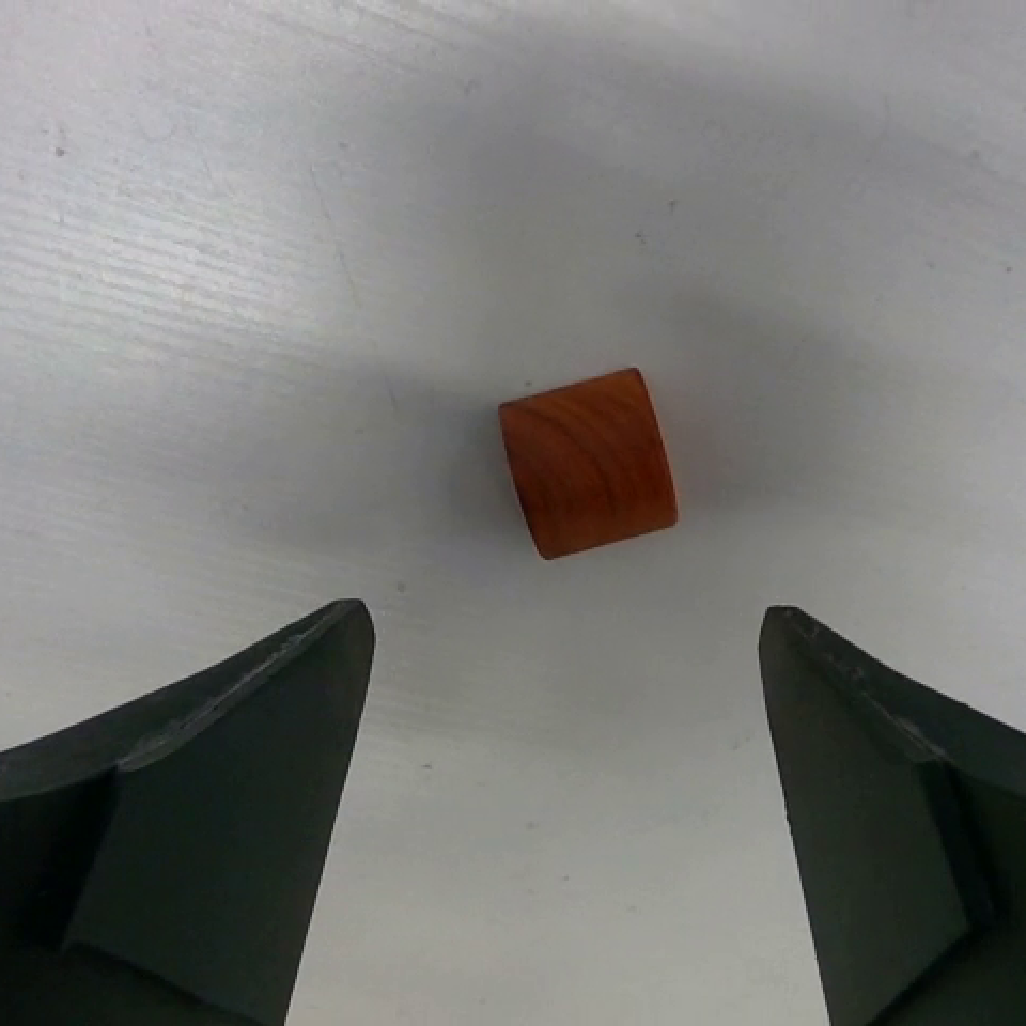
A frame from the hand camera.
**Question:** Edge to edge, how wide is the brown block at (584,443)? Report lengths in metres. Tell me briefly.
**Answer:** The physical width of the brown block at (584,443) comes out to 0.029 metres.

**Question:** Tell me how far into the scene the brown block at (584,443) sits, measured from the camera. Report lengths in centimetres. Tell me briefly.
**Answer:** Looking through the camera, the brown block at (584,443) is about 16.3 centimetres away.

